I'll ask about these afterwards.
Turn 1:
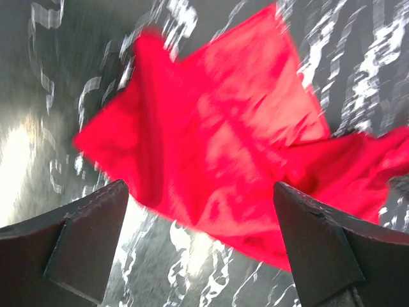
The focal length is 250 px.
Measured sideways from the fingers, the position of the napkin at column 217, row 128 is 12 mm to the right.
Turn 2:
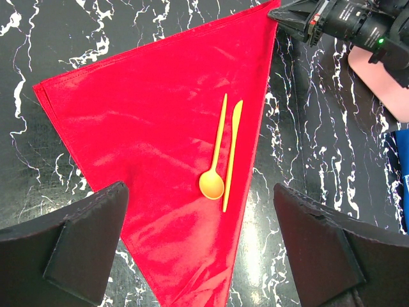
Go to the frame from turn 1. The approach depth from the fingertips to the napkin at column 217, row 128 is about 75 mm.
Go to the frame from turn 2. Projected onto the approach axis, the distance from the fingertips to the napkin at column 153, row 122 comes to 193 mm.
